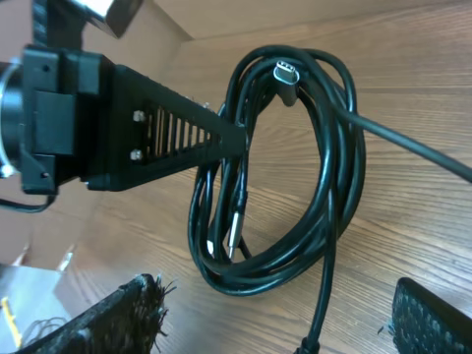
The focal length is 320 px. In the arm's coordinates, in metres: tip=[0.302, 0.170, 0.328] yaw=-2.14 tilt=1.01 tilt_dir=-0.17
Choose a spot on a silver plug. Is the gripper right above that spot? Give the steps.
Silver plug: pixel (238, 216)
Spot straight below the gripper: (440, 324)
Gap right in the image ≈ -0.069 m
Gap up in the image ≈ 0.054 m
Image right, in the arm's axes = (cos(yaw), sin(yaw)) = (cos(-2.14), sin(-2.14)) = (-0.539, -0.842)
Image up, in the arm's axes = (-sin(yaw), cos(yaw)) = (0.842, -0.539)
Move = gap right × image right + gap up × image up = -0.069 × (-0.539, -0.842) + 0.054 × (0.842, -0.539) = (0.083, 0.029) m
New position = tip + move = (0.302, 0.170) + (0.083, 0.029) = (0.385, 0.199) m
Distance to move = √(0.083² + 0.029²) = 0.088 m
Lined up (within 0.02 m)? 0.088 ≥ 0.02, so no
